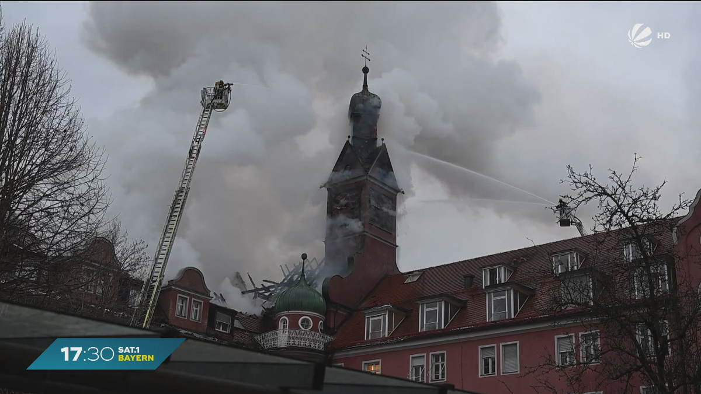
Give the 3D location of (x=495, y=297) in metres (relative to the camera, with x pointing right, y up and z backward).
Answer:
(8.11, -5.61, -44.47)

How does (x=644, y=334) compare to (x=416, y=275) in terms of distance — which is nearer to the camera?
(x=644, y=334)

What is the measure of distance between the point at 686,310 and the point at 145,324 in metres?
29.5

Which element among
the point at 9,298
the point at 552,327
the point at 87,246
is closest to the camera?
the point at 9,298

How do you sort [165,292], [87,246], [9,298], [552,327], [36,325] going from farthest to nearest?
1. [165,292]
2. [552,327]
3. [87,246]
4. [9,298]
5. [36,325]

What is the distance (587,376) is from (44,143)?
2645 cm

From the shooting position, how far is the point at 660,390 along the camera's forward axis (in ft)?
69.1

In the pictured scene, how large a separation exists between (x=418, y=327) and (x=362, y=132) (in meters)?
23.4

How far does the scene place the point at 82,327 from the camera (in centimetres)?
899

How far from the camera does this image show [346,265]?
58.6 meters

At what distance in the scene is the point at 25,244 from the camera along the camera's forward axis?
24109 mm

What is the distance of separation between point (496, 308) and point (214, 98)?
1201 inches

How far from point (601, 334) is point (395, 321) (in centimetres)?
1527

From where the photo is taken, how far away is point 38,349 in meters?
8.66

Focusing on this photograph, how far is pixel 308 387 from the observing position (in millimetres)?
9805

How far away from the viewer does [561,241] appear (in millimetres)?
50188

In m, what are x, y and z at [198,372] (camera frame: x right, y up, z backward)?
(-1.78, -2.05, -9.34)

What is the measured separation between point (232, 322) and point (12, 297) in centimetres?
3302

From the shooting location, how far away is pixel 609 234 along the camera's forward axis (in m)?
27.0

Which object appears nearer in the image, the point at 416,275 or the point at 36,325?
the point at 36,325

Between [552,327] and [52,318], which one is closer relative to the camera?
[52,318]

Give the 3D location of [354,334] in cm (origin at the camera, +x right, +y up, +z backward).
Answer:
(24, -877, -5088)

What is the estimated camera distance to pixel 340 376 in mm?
10297
